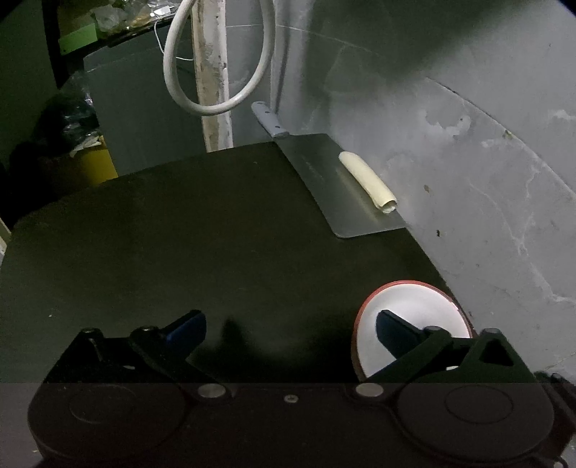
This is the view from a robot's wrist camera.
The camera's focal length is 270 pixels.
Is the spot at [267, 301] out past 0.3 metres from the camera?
nope
